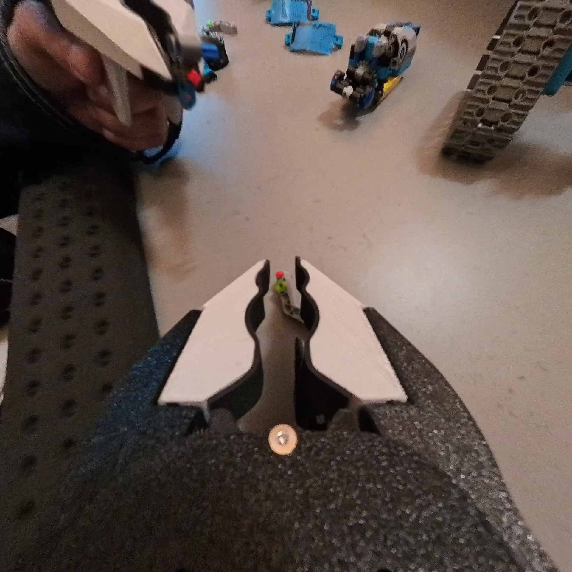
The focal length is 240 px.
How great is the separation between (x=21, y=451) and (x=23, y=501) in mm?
25

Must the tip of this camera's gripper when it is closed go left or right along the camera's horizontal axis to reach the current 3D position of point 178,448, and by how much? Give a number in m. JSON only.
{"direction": "left", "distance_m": 0.022}

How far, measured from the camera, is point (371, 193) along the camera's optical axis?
20.3 cm

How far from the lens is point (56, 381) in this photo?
0.149 meters

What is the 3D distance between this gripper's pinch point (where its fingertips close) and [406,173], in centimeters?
14.4

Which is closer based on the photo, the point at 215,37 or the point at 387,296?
the point at 387,296

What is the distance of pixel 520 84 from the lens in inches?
6.13

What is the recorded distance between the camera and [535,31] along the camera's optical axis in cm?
14.6

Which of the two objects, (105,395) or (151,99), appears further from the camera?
(151,99)

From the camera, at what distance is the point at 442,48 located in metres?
0.264

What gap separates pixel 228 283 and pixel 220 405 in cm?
12.9

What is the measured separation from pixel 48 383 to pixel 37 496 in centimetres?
5.8

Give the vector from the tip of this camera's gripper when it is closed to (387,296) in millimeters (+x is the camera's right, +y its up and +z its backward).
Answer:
(72, -22, -16)

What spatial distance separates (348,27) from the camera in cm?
30.1

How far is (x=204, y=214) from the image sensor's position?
214mm

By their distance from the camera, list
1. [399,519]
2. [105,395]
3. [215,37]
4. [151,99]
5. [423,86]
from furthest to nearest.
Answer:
1. [215,37]
2. [423,86]
3. [151,99]
4. [105,395]
5. [399,519]

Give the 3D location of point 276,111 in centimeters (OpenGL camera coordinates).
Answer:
(-1.0, 18.7, -25.7)

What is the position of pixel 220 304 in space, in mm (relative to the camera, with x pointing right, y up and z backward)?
(-26, -7, -97)

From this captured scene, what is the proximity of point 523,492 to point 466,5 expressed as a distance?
484 millimetres

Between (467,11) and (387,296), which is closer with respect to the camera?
(387,296)

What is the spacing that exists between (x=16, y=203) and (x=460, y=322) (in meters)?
0.431

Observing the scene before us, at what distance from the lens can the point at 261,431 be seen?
144 millimetres

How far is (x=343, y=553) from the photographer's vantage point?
1.48 inches

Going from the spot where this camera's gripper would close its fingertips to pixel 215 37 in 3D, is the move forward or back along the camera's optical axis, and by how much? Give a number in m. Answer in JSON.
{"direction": "forward", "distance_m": 0.124}

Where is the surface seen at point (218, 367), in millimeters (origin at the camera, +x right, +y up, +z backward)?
(-20, -24, -72)

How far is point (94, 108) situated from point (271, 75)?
19.5cm

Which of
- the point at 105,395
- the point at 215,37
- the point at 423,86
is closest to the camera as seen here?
the point at 105,395
